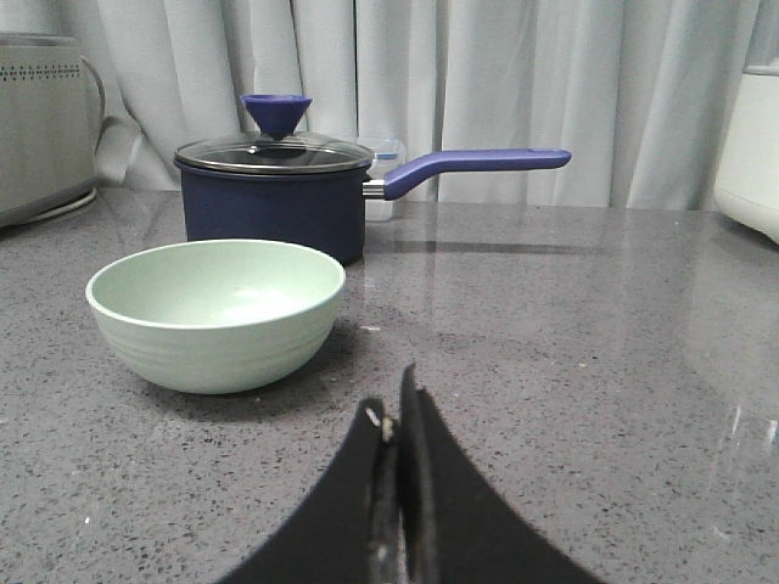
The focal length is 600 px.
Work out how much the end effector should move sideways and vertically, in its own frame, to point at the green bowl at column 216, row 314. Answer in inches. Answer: left 4.5 / down 3.4
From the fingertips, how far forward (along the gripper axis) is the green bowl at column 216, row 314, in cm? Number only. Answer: 25.5
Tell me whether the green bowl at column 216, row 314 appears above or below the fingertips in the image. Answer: above
